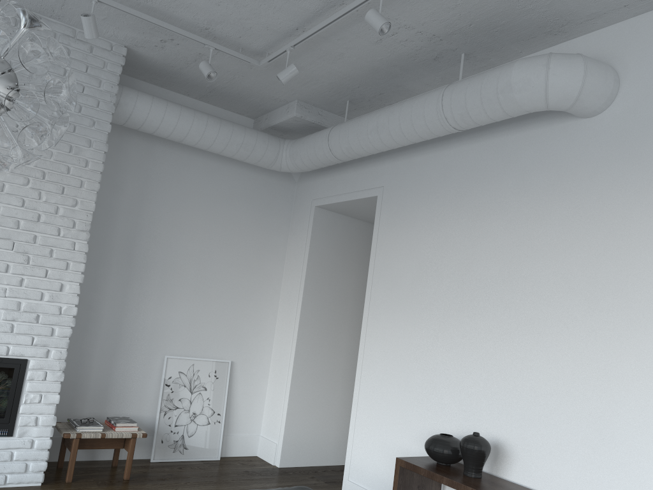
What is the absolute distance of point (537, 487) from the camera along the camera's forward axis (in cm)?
306

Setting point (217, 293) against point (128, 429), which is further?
point (217, 293)

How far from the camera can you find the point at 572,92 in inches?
120

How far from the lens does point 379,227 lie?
15.0 feet

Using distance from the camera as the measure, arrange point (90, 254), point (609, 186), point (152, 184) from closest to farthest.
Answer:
point (609, 186)
point (90, 254)
point (152, 184)

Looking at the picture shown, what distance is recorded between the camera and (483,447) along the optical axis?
3.12 m

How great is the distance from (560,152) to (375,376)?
6.82ft

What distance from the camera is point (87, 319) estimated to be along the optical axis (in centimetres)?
463

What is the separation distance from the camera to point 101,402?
15.3ft

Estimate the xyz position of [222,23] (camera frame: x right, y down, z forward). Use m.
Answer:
(-0.69, -1.48, 3.78)

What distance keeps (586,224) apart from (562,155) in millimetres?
458

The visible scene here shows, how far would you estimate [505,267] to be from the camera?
3.50 metres

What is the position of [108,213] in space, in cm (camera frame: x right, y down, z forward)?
(-184, -27, 476)

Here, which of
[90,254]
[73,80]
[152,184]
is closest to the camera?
[73,80]

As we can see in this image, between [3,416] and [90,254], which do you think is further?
[90,254]

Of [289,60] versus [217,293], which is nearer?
[289,60]

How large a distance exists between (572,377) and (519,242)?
86 cm

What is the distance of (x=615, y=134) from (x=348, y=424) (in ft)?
12.2

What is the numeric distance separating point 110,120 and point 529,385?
11.2 ft

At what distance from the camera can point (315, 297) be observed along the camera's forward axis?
17.8 feet

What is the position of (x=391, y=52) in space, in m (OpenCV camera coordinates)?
(0.44, -1.31, 3.87)

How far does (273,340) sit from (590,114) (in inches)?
141

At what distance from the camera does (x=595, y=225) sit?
10.1 ft
